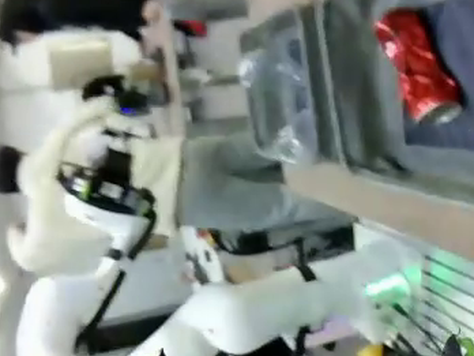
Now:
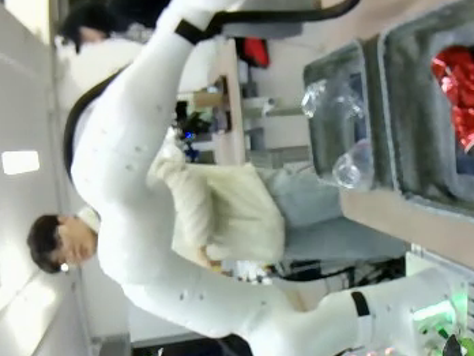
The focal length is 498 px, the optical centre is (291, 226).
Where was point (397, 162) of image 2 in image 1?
[341, 134]
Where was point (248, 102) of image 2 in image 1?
[186, 73]
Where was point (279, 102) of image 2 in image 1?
[218, 73]
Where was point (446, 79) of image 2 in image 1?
[391, 44]
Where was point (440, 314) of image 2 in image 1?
[394, 288]
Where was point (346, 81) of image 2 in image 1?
[284, 48]
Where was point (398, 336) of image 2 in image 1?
[351, 310]
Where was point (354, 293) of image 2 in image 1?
[304, 269]
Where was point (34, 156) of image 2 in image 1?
out of view
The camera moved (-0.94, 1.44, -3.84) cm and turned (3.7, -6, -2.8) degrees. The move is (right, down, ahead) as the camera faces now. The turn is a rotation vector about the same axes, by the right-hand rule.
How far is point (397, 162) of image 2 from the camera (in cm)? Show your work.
In image 1: (341, 134)
Lens distortion: small
Corrected for the turn = (341, 134) rotated by (-3.7, 6, 2.8) degrees = (397, 170)
Shift in y = 170 − 162 = 8 px, too small to triangulate
Depth ≈ 62.1 cm
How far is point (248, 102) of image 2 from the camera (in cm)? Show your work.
In image 1: (186, 73)
Lens distortion: too large to triangulate
Depth ≈ 222.0 cm
